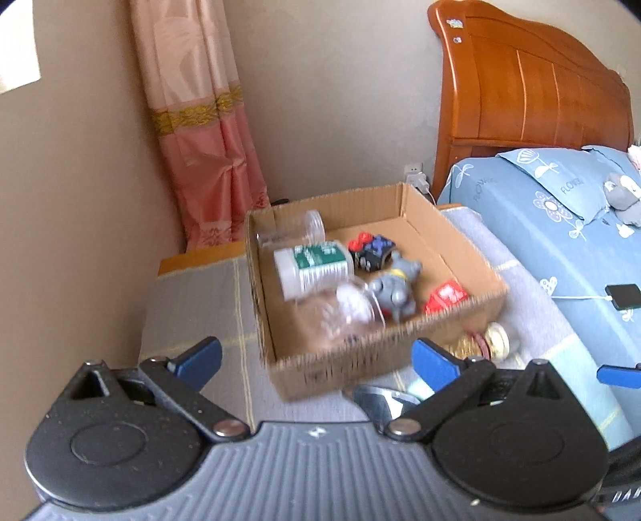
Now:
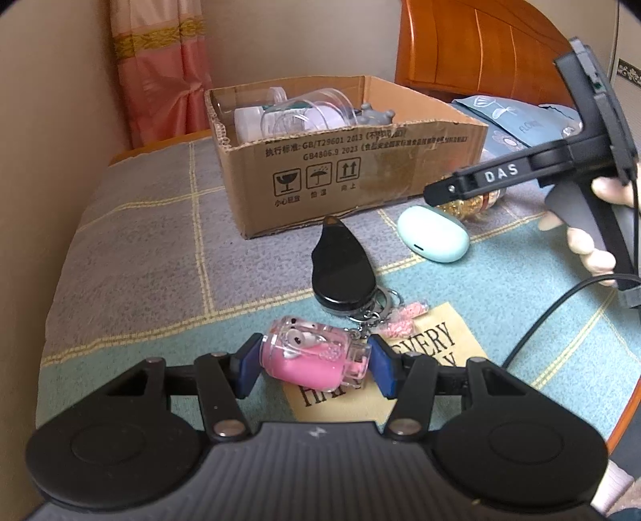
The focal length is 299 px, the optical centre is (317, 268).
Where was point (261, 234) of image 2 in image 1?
[296, 399]
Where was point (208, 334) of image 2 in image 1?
hidden
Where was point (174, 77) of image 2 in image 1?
[215, 155]
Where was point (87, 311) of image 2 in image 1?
hidden
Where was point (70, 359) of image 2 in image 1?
hidden
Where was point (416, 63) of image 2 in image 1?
[459, 119]
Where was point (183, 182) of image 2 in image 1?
[230, 322]
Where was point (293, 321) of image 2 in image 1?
hidden
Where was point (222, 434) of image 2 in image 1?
on the gripper
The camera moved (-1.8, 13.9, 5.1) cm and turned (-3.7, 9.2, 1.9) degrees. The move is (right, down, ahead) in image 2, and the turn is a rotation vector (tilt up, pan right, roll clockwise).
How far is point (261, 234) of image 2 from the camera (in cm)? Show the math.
Same point in image 1: (296, 399)
Lens distortion: too large to triangulate
Depth by eye ≈ 22.3 cm
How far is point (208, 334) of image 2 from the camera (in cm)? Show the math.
Same point in image 1: hidden, so can't triangulate
Depth by eye ≈ 16.7 cm
